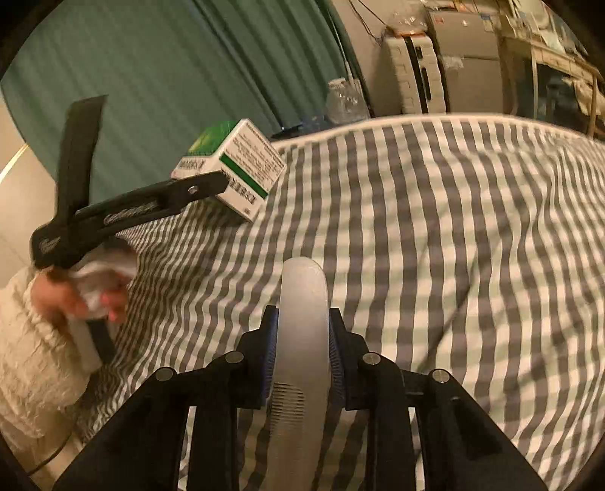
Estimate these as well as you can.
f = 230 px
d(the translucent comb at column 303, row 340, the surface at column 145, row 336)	20.7cm
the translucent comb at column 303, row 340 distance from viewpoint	10.8cm
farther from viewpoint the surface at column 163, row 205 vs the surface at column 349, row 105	the surface at column 349, row 105
